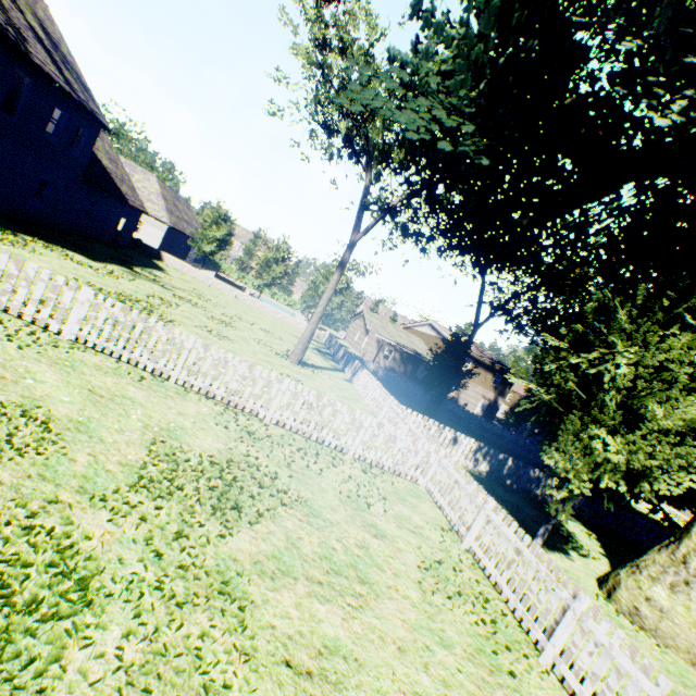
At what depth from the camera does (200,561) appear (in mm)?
4176

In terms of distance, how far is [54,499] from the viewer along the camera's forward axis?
12.9 ft

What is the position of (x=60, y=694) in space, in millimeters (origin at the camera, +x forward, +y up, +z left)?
(2541, -2529, 2100)

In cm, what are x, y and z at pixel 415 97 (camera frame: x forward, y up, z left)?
(1441, 1038, -282)

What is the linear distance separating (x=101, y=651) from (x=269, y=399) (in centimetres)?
627

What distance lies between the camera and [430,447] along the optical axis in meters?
10.1

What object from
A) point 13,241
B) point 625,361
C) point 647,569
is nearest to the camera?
point 625,361

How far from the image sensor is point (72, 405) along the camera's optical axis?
5805mm

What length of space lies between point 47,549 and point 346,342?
50.5 meters

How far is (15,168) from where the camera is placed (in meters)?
16.8

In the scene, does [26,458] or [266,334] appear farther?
[266,334]

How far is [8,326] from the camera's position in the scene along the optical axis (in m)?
7.11

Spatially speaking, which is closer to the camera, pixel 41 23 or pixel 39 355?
pixel 39 355

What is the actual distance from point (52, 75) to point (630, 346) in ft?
83.3

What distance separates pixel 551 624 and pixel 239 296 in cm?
3453

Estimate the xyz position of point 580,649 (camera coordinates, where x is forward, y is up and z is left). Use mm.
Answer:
(6359, -5515, -4243)

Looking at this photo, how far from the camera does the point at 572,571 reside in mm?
9836

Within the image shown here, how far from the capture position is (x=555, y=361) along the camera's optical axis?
10.1 meters

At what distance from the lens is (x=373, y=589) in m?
5.18

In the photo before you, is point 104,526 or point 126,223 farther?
point 126,223

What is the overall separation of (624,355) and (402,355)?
3463 cm

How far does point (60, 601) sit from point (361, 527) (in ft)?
15.3

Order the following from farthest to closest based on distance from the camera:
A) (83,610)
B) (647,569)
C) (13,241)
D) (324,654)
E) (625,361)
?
(13,241)
(647,569)
(625,361)
(324,654)
(83,610)
